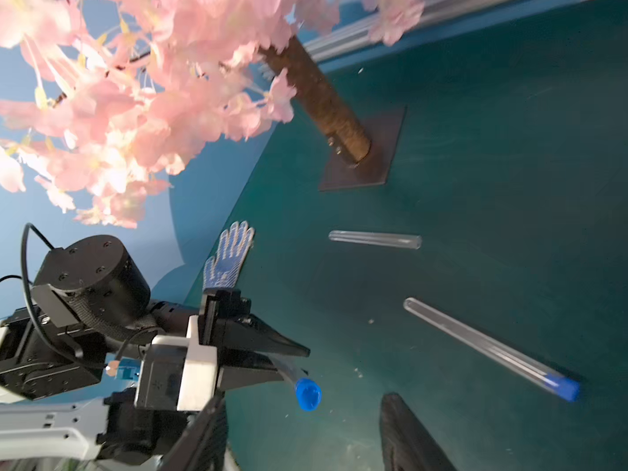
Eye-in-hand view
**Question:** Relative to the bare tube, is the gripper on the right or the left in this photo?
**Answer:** left

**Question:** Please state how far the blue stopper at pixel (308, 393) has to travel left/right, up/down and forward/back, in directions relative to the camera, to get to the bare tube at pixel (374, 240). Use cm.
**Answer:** 10.5 centimeters to the right, 10.1 centimeters up, 22.9 centimeters forward

